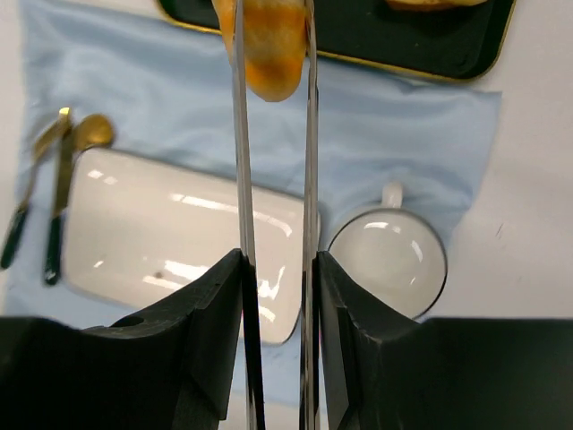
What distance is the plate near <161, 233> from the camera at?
Depth: 14.3 inches.
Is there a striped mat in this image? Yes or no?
no
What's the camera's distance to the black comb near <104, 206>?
This image doesn't seem to have a black comb in it.
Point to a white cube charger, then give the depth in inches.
There isn't a white cube charger in this view.
